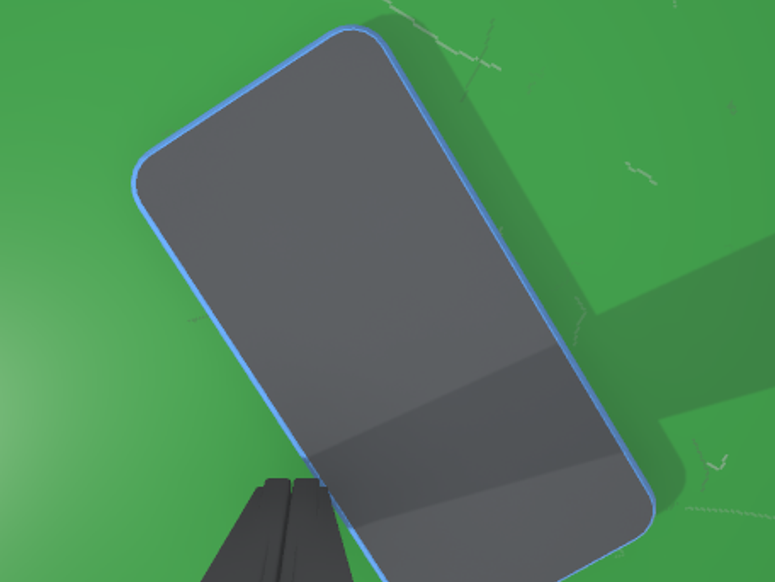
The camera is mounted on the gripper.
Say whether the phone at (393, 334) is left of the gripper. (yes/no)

No.

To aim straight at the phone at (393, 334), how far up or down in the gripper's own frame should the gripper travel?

5 centimetres up.

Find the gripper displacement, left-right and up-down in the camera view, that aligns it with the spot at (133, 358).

5 centimetres left; 4 centimetres up.

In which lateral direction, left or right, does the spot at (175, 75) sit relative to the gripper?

Left.

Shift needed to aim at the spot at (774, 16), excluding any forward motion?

12 centimetres right; 13 centimetres up.

